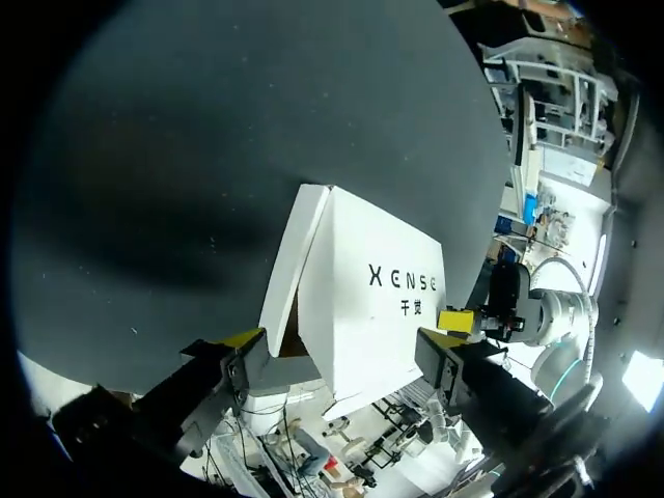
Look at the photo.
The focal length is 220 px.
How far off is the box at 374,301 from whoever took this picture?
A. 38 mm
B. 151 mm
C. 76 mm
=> B
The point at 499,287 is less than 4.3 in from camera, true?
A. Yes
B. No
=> B
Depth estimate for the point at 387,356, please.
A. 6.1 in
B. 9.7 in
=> A
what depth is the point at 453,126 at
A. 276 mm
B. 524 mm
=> A
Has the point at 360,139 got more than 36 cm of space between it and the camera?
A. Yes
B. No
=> B
